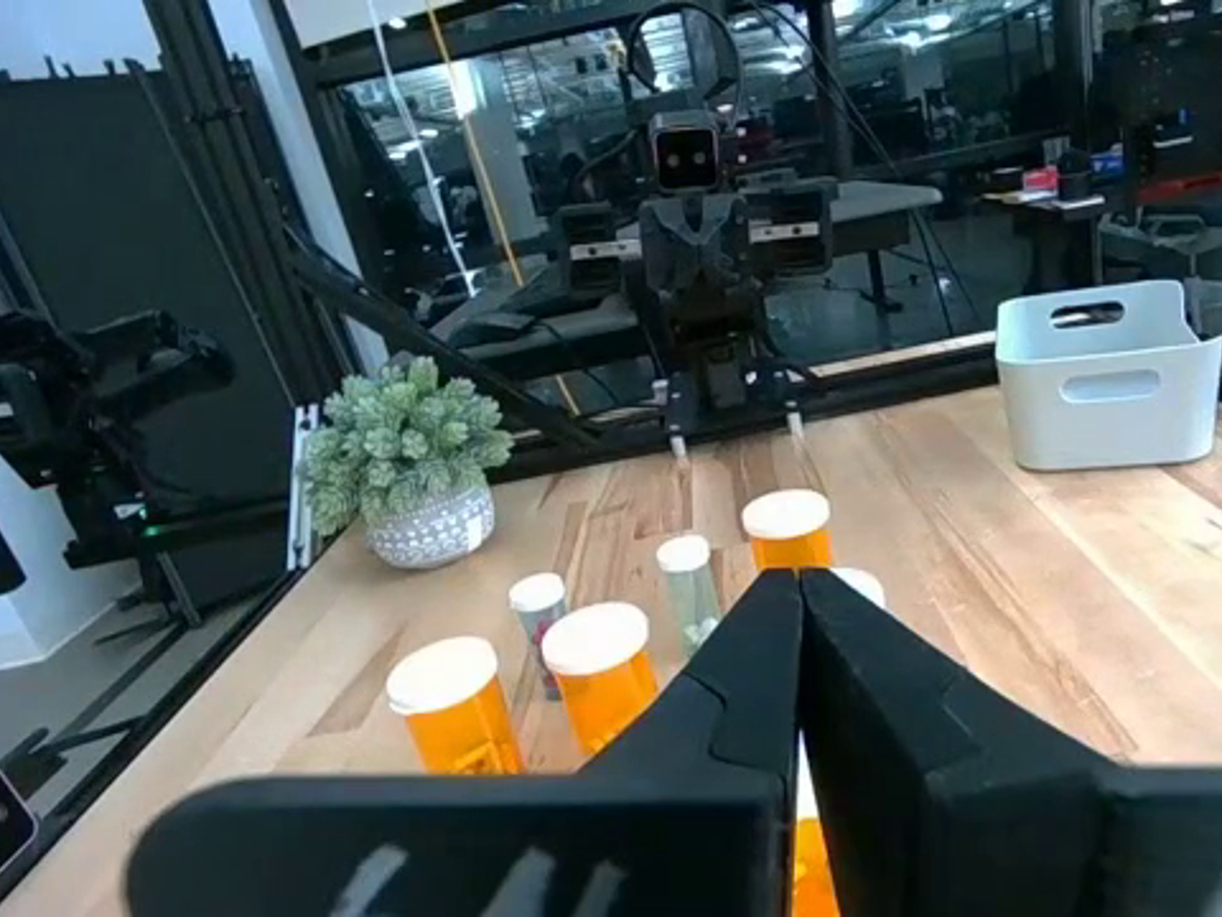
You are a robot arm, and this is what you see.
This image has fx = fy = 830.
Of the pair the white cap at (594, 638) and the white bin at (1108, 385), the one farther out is the white bin.
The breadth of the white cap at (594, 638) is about 4.5 cm.
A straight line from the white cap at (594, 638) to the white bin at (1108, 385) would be 36.8 cm long.
